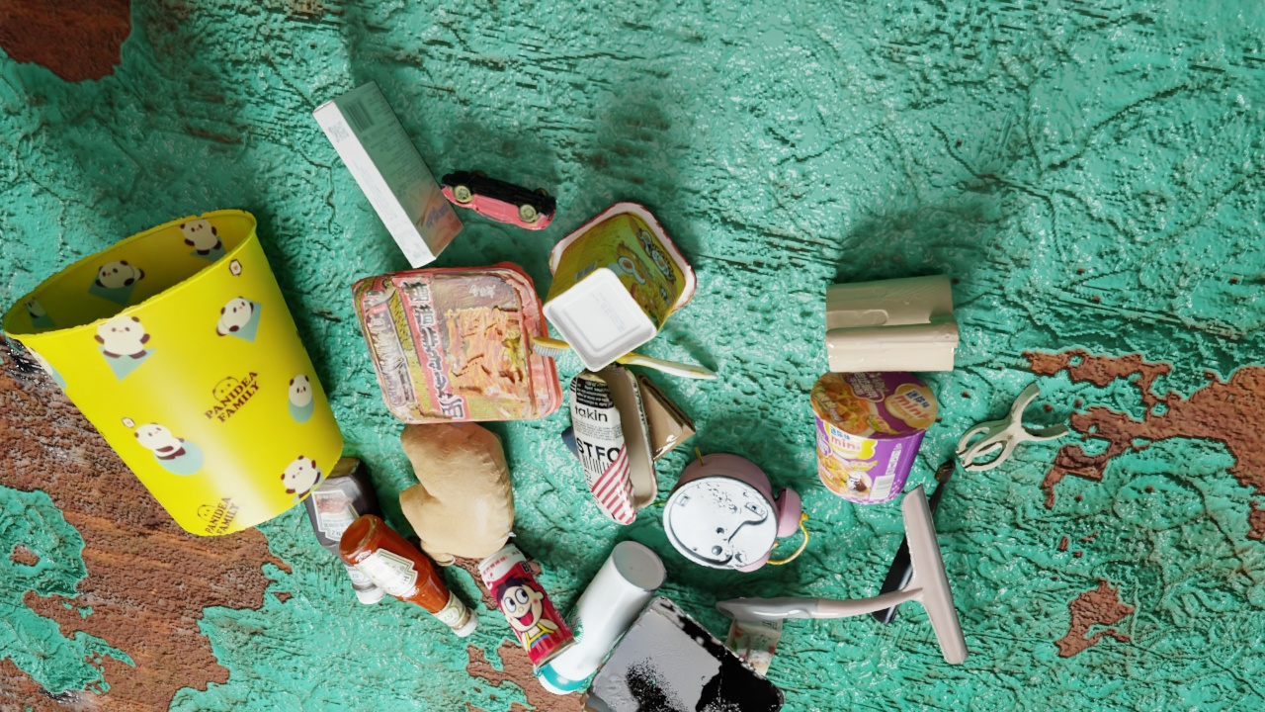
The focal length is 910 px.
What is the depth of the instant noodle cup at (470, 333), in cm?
88.6
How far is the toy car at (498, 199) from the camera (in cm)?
82.6
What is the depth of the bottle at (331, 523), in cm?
106.9
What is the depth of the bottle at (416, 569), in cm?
105.8
